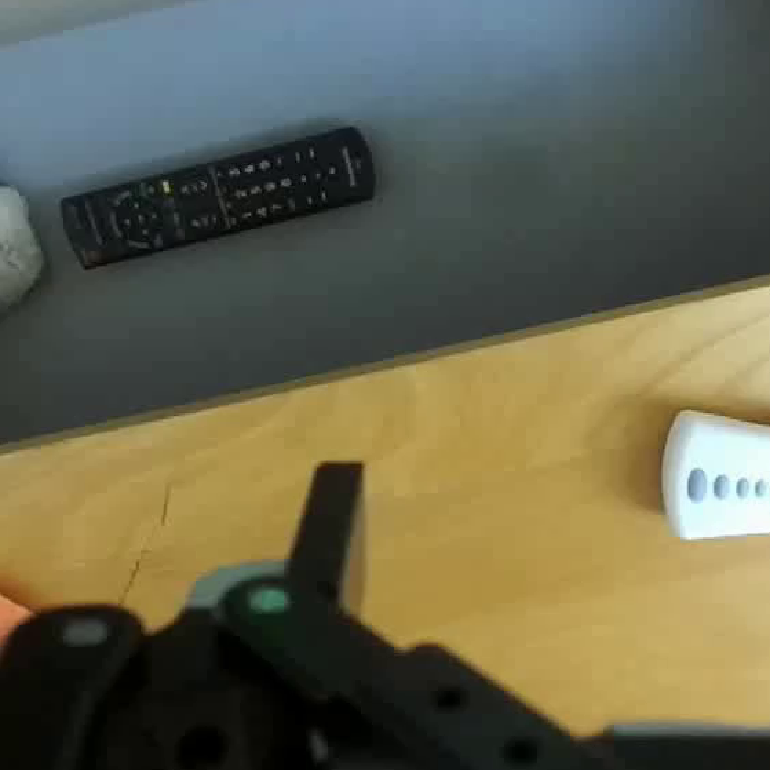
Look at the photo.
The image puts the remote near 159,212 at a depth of 68.1 cm.
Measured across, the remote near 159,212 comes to 4.8 cm.
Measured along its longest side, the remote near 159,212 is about 21.1 cm.
